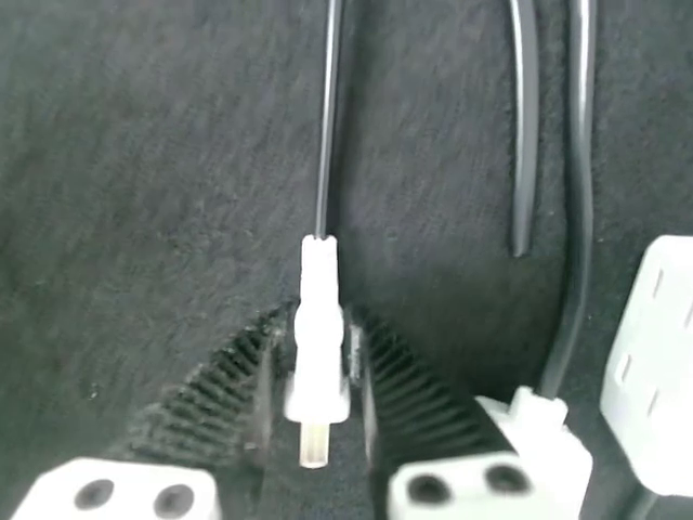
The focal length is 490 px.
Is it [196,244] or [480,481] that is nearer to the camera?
[480,481]

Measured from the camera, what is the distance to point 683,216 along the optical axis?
0.107 m

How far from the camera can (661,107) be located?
0.100 metres

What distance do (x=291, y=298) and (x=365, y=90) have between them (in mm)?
50

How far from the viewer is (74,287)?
119 millimetres

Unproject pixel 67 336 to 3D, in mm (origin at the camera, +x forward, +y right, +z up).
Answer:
(123, -68, -21)

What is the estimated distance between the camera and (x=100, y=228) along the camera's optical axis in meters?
0.113

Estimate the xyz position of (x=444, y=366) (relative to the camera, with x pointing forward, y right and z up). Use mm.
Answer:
(122, 26, -28)

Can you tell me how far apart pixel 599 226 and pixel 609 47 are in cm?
3.7

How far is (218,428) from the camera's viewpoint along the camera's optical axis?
88 mm

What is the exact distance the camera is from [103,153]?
0.107m

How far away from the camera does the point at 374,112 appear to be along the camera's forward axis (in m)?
0.102

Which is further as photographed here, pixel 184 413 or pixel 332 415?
pixel 332 415

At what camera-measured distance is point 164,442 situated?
85mm

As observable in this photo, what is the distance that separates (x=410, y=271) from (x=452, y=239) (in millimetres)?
12

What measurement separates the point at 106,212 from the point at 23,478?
0.283 ft

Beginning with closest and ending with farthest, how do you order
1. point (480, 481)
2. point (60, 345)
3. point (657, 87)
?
point (480, 481)
point (657, 87)
point (60, 345)
